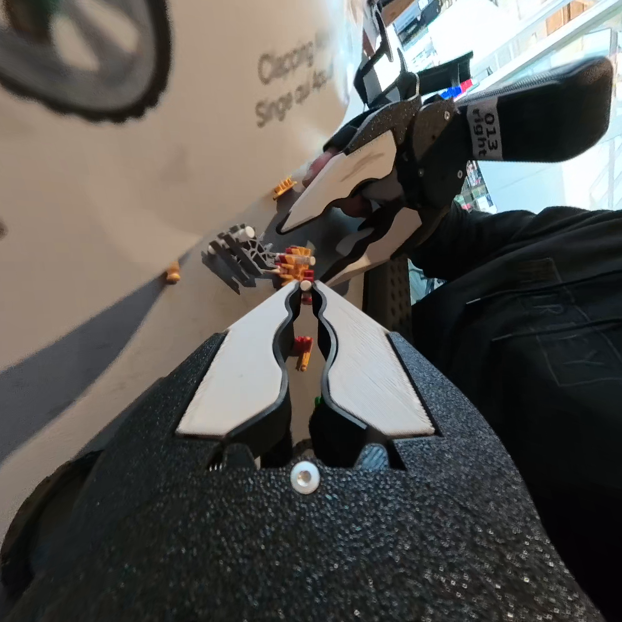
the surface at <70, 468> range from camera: 8.3 centimetres
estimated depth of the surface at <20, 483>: 7.9 centimetres
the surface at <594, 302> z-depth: 25.9 centimetres
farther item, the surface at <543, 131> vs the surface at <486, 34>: The surface at <486, 34>
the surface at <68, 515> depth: 8.4 centimetres
